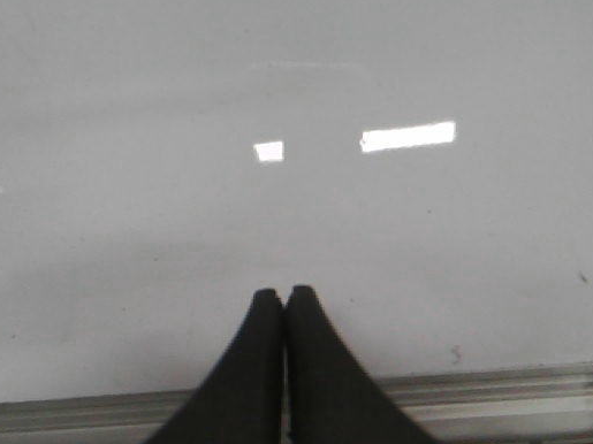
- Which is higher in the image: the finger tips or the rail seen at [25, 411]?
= the finger tips
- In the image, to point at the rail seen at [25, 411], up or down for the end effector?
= down
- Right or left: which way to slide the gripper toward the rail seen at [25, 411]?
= left
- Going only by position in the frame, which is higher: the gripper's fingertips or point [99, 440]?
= the gripper's fingertips
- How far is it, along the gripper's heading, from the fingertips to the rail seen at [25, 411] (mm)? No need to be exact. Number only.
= 36
